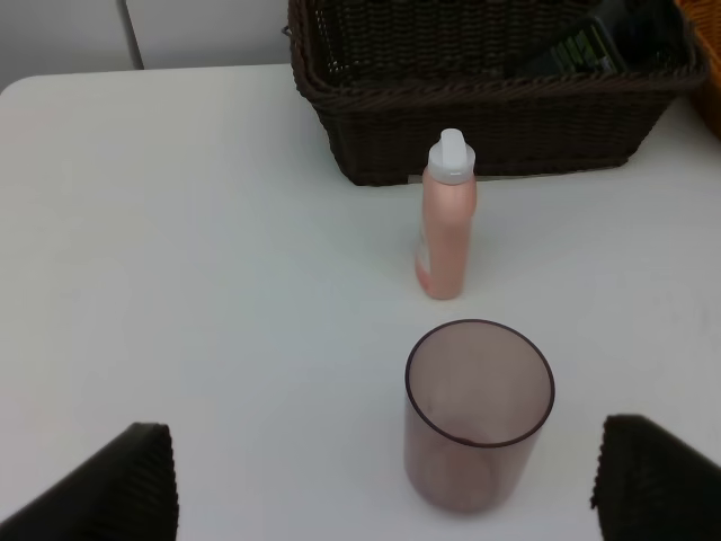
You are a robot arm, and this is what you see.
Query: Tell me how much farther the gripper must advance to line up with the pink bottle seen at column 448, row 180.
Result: Around 29.4 cm.
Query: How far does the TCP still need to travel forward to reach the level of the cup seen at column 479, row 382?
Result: Around 21.4 cm.
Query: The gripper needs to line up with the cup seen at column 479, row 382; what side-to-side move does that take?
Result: 5.9 cm right.
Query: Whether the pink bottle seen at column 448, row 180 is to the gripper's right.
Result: Yes.
